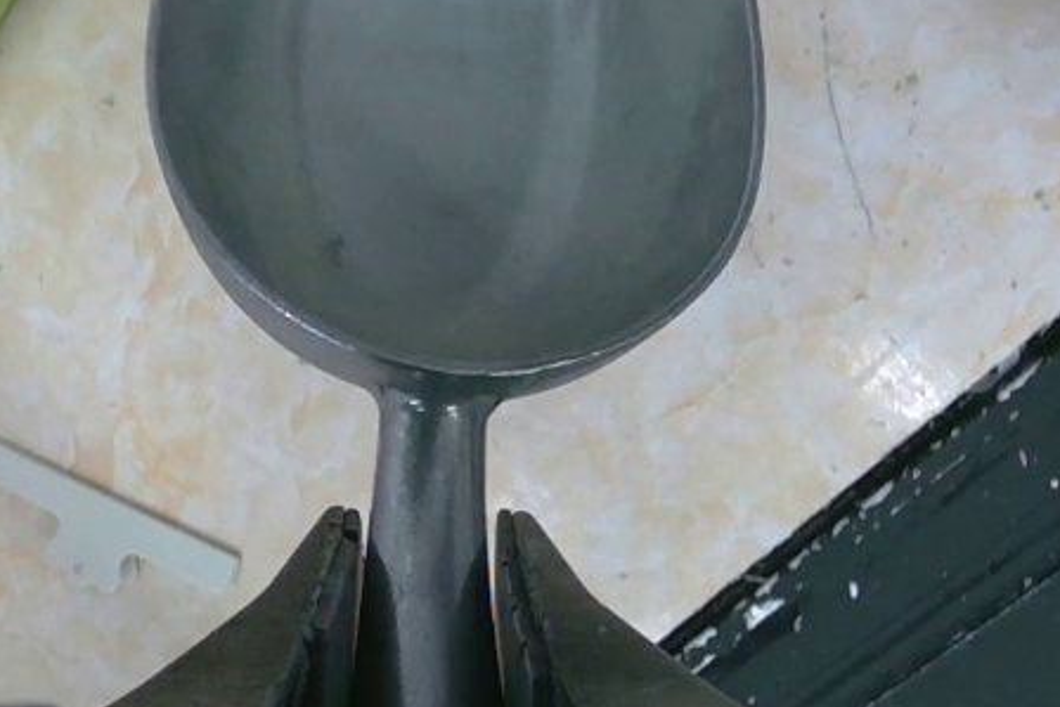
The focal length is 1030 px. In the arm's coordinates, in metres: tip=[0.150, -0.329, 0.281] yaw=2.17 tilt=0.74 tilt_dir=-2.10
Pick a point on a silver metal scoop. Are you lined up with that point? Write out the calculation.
Silver metal scoop: at (462, 102)
Going straight down, the gripper lands at: (684, 318)
Offset right in the image ≈ -0.005 m
Offset up in the image ≈ 0.063 m
Image right, in the arm's axes = (cos(yaw), sin(yaw)) = (cos(2.17), sin(2.17)) = (-0.564, 0.826)
Image up, in the arm's axes = (-sin(yaw), cos(yaw)) = (-0.826, -0.564)
Move = offset right × image right + offset up × image up = -0.005 × (-0.564, 0.826) + 0.063 × (-0.826, -0.564) = (-0.049, -0.040) m
Goal = tip + move = (0.150, -0.329) + (-0.049, -0.040) = (0.101, -0.369) m
Distance to move = √((-0.049)² + (-0.040)²) = 0.063 m
Lined up (within 0.02 m)? 0.063 ≥ 0.02, so no
